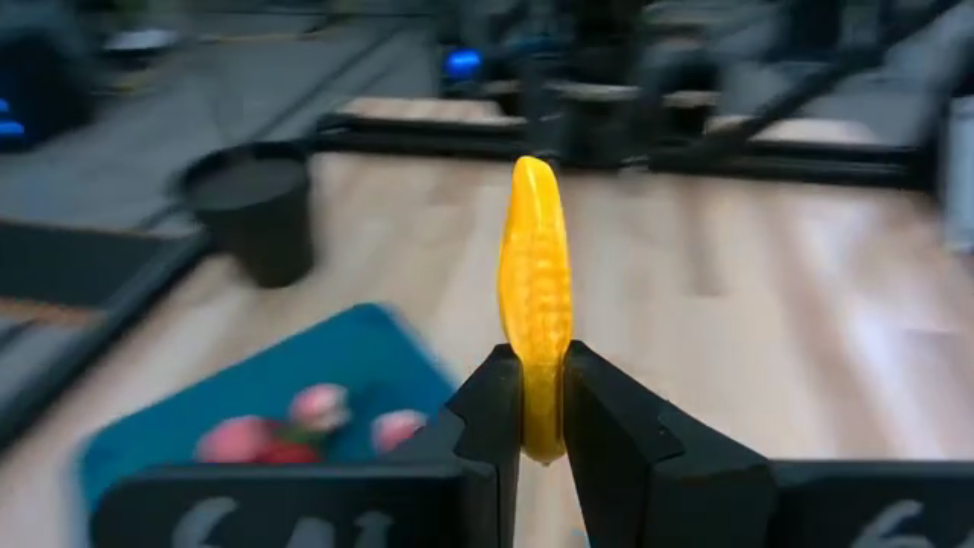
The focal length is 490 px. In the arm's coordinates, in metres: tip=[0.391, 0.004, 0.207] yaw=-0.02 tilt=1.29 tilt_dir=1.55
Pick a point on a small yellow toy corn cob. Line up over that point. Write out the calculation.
Small yellow toy corn cob: pixel (536, 268)
Where the gripper would land: (537, 364)
Gap right in the image ≈ 0.000 m
Gap up in the image ≈ 0.007 m
Image right, in the arm's axes = (cos(yaw), sin(yaw)) = (cos(-0.02), sin(-0.02)) = (1.000, -0.020)
Image up, in the arm's axes = (-sin(yaw), cos(yaw)) = (0.020, 1.000)
Move = gap right × image right + gap up × image up = 0.000 × (1.000, -0.020) + 0.007 × (0.020, 1.000) = (0.000, 0.007) m
Target = tip + move = (0.391, 0.004) + (0.000, 0.007) = (0.391, 0.011) m
Distance to move = √(0.000² + 0.007²) = 0.007 m
Already lined up (within 0.02 m)? 0.007 < 0.02, so yes
